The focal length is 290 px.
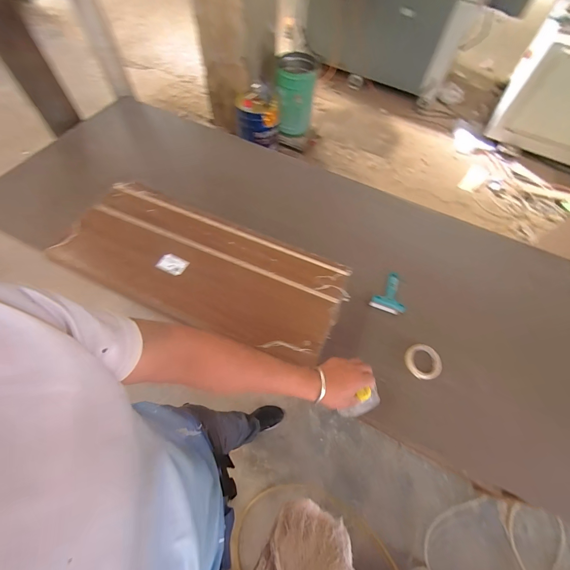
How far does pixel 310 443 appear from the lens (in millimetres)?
1295

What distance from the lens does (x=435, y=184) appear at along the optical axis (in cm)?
206.0

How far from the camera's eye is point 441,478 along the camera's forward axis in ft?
4.057

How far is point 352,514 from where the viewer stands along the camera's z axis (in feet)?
3.787

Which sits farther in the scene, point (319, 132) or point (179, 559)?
point (319, 132)

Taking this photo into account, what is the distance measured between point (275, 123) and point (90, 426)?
182.0 centimetres

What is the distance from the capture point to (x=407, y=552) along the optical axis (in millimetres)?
1130

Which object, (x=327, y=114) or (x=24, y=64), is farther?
(x=327, y=114)

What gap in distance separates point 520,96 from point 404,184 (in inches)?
40.19

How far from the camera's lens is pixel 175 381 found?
0.422 metres

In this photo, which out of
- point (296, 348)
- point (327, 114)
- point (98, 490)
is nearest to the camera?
point (98, 490)

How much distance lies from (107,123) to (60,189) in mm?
358

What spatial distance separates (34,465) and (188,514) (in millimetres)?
213

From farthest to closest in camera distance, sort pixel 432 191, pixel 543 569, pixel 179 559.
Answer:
pixel 432 191, pixel 543 569, pixel 179 559

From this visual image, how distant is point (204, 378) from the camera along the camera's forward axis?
1.447 feet

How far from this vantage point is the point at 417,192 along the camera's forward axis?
2004mm

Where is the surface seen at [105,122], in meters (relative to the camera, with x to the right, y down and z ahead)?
(-0.769, -0.695, 1.233)

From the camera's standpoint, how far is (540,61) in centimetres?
189.3

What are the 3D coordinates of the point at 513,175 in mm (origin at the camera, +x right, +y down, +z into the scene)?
(1712, -823, 2153)

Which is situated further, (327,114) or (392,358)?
(327,114)

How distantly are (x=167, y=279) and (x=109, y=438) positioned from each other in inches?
18.07

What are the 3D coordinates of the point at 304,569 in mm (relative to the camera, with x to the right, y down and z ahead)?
(31, 459, 463)

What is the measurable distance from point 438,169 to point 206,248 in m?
2.109
